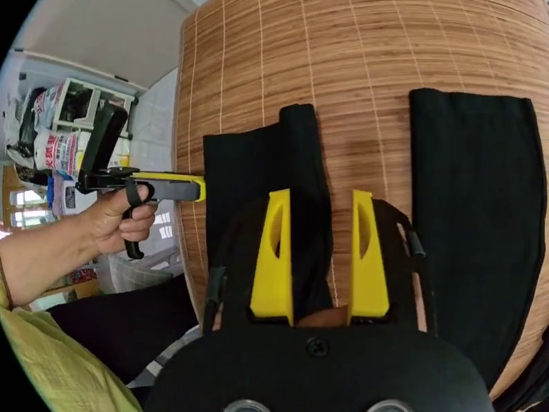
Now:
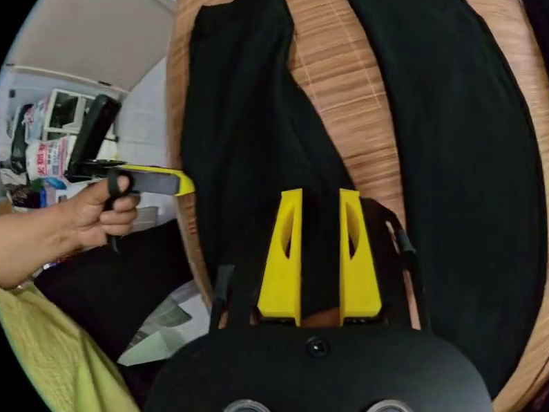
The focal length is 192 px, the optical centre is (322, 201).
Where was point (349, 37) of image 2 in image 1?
hidden
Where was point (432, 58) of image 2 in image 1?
[465, 319]
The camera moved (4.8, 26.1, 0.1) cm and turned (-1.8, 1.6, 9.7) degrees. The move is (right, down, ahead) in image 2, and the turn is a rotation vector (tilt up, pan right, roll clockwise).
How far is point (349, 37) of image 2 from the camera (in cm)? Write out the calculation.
In image 1: hidden, so can't triangulate
Depth ≈ 18.1 cm
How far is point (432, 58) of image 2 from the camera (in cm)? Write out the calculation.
In image 1: (465, 319)
Lens distortion: too large to triangulate
Depth ≈ 16.3 cm
